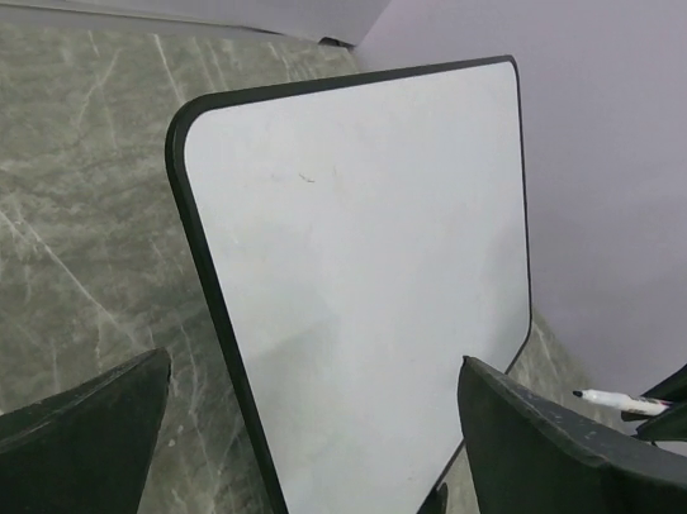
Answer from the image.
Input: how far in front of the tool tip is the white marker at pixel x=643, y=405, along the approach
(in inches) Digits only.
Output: 2.5
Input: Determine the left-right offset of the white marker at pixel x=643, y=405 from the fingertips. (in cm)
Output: 19.1 to the right
